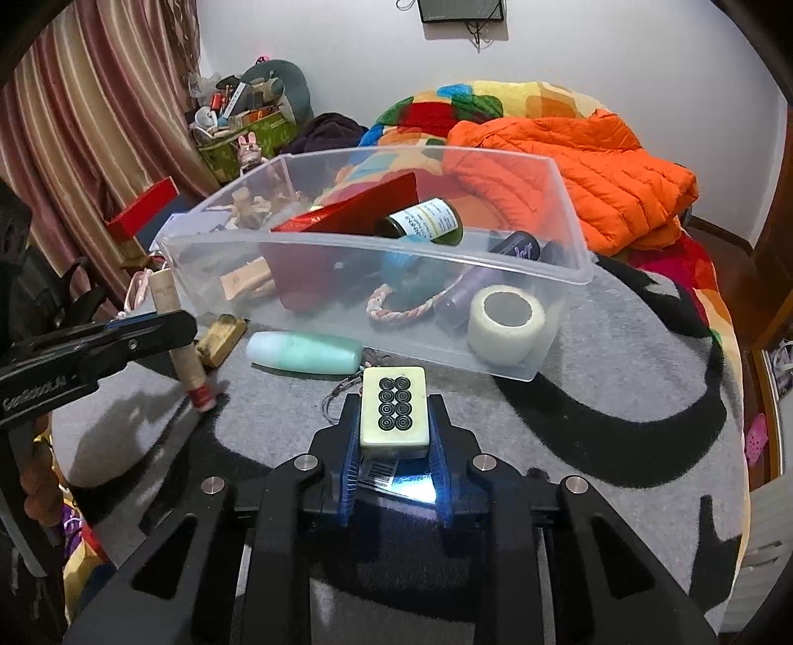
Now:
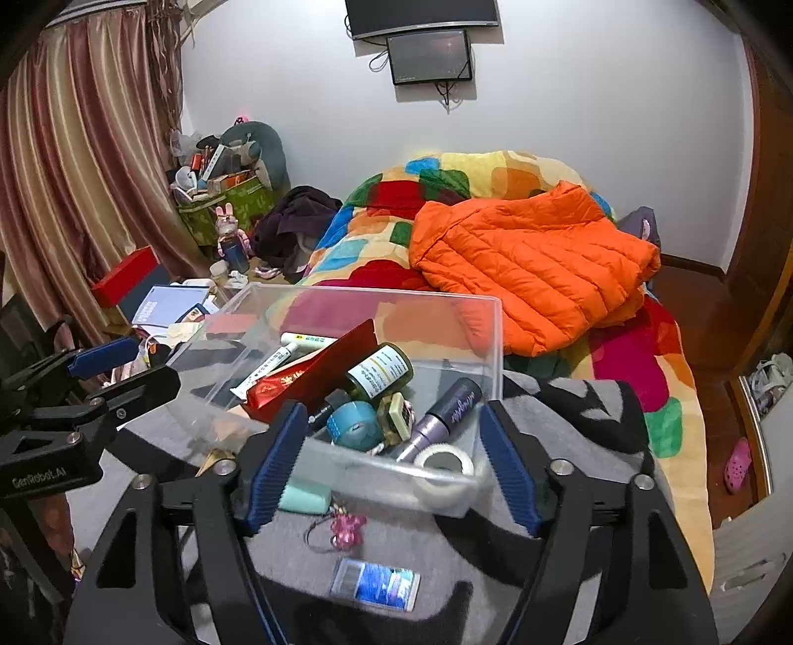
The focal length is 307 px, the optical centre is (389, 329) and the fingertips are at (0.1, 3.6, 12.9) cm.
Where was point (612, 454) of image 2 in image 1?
[679, 338]
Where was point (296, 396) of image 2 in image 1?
[329, 229]
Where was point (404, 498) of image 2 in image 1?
[456, 355]
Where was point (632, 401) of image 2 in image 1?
[687, 299]
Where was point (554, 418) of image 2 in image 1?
[618, 285]
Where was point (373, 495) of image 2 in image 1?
[418, 349]
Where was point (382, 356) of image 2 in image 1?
[431, 207]
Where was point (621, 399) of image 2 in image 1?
[677, 292]
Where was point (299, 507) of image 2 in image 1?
[319, 368]
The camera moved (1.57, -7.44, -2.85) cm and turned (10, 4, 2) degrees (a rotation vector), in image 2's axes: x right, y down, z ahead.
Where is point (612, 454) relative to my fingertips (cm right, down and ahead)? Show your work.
Same point in image 1: (679, 338)
Lens distortion: too large to triangulate
Depth by eye ≈ 17.7 cm
Right of the camera ≈ 17.3 cm
Down from the camera ≈ 9.7 cm
Offset = (right, down, depth) − fingertips = (17.3, 9.7, 17.7) − (0.1, 3.6, 12.9) = (17.2, 6.1, 4.8) cm
Is that point where the fingertips would close? no
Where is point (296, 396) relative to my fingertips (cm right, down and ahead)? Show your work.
Same point in image 1: (329, 229)
Lens distortion: small
Corrected for the turn = (329, 229) rotated by (-10, -4, -2) degrees = (307, 287)
Parallax in y = 287 − 396 = -109 px
Pixels from centre = 287 − 329 = -42 px
Depth = (focal length × move down − pixels from centre × move ahead) ÷ parallax = (307 × (-7.44) − (-42) × (-2.85)) ÷ (-109) = (-2284.08 − 119.7) ÷ (-109) = -2403.78 ÷ (-109) = 22.1 cm
Right of the camera ≈ -7.0 cm
Down from the camera ≈ 5.1 cm
Offset = (right, down, depth) − fingertips = (-7.0, 5.1, 22.1) − (0.1, 3.6, 12.9) = (-7.1, 1.5, 9.2) cm
Is that point where the fingertips would close? no
